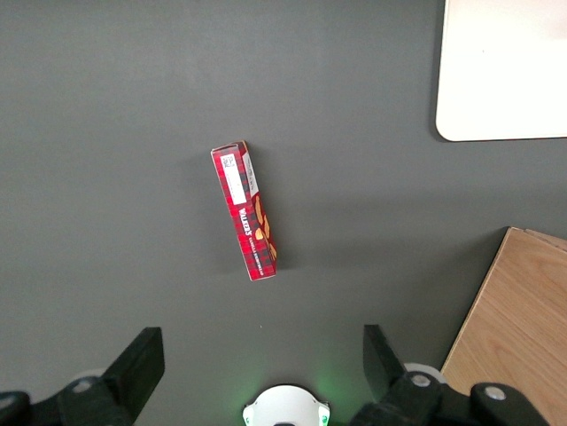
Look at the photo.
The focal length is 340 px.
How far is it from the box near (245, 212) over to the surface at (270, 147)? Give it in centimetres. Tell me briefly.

Roughly 13.0 cm in a straight line.

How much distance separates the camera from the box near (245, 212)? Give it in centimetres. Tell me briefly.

The box near (245, 212) sits about 53.0 cm away.

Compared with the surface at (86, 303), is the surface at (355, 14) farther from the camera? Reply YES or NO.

NO

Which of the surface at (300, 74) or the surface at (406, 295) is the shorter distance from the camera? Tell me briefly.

The surface at (300, 74), by the look of it.

